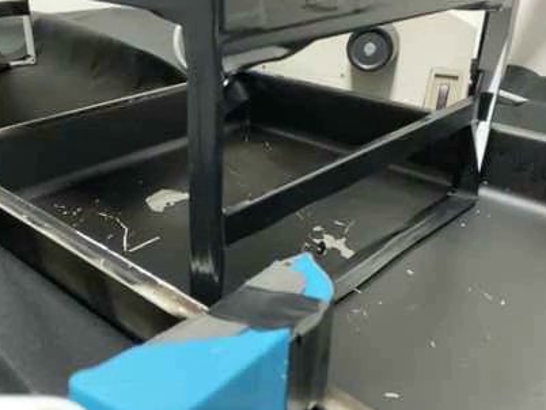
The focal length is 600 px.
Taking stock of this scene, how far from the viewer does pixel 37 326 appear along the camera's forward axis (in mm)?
234

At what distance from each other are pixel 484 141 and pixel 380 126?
8.6cm

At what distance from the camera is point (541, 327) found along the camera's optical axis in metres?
0.28

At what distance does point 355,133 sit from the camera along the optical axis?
1.519 feet

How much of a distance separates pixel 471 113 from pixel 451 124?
0.03 meters

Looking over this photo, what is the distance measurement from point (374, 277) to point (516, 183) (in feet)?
0.46

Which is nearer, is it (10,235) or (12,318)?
(12,318)

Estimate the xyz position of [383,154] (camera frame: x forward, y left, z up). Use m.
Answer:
(0.292, -0.052, 0.024)

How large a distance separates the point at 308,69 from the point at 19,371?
0.40m

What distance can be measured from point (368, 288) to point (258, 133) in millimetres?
229

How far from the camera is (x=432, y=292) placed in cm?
30.2

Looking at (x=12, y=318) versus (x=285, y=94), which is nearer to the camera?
(x=12, y=318)

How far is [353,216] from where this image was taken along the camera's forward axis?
0.37 m

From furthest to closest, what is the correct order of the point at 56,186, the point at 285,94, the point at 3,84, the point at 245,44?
the point at 3,84 → the point at 285,94 → the point at 56,186 → the point at 245,44

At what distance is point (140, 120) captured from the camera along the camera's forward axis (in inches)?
16.90

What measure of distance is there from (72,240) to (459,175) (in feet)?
0.82

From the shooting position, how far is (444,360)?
258 millimetres

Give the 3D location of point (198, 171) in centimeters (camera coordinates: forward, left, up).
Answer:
(19.6, 2.4, 1.1)

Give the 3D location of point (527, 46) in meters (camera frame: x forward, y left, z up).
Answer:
(0.646, -0.256, 0.160)

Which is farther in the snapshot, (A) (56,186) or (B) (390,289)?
(A) (56,186)

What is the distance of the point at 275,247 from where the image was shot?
0.34 m

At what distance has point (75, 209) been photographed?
1.194 feet

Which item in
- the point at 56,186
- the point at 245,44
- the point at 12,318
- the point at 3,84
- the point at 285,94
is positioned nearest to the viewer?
the point at 245,44
